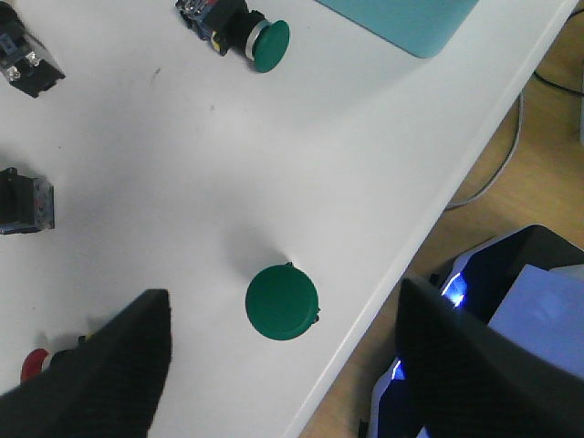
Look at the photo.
Q1. Could you figure out which of point <209, 318> and the green button at <282, 301> is farther away?
A1. point <209, 318>

Q2. Give the depth of the red cap at <33, 362> relative to the camera. Measure in centimetres. Digits only.
A2. 28.0

Q3. Figure out the depth difference between point <491, 262> and the closer point <180, 192>
Measure in centimetres. Digits only.
A3. 58.0

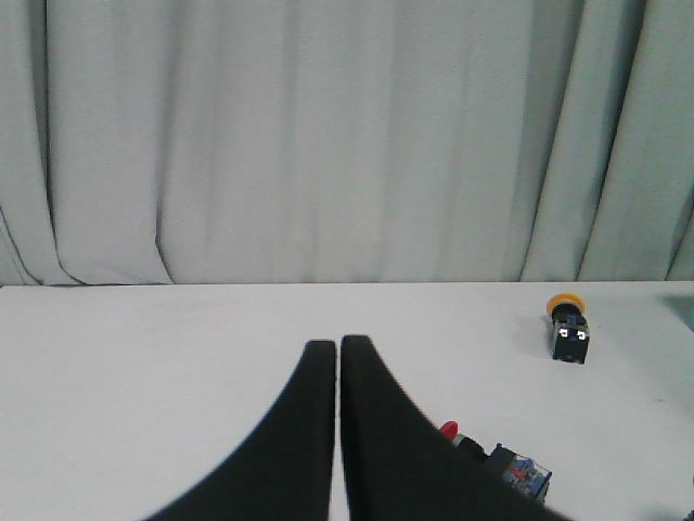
Q4. Could you figure out which of the red button at <510, 470> and the yellow button at <569, 329> is farther away?
A4. yellow button

Q5. Give the depth of point <491, 251> relative to the camera. Measure in centimetres. Digits only.
A5. 68.8

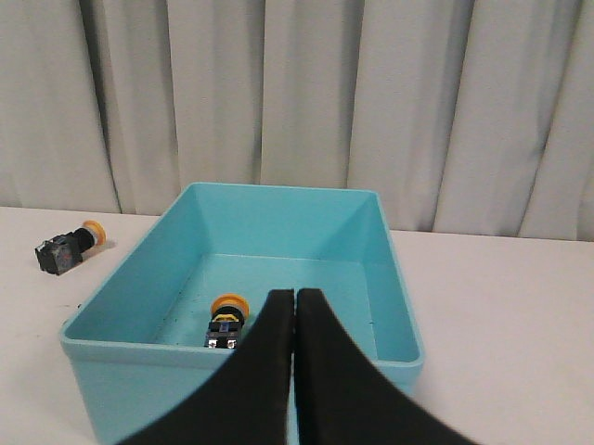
Q6. Could you figure out which of the box at <140, 390> and point <409, 95> is farther away?
A6. point <409, 95>

Q7. Give the depth of point <104, 235> relative to the camera. Measure in centimetres. Digits only.
A7. 61.1

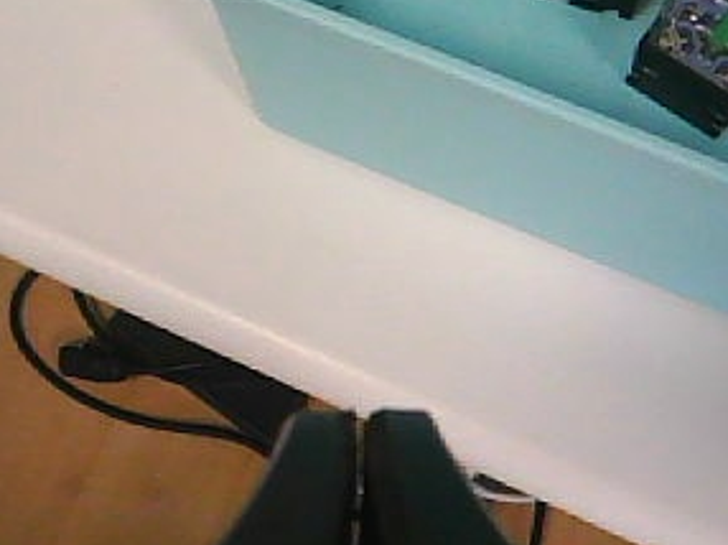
Q8. Could you figure out which of point <31, 52> and the box at <568, 166> is farther away?
A8. point <31, 52>

Q9. Give the depth of point <95, 357> relative to the camera. Measure in centimetres. Digits only.
A9. 110.3

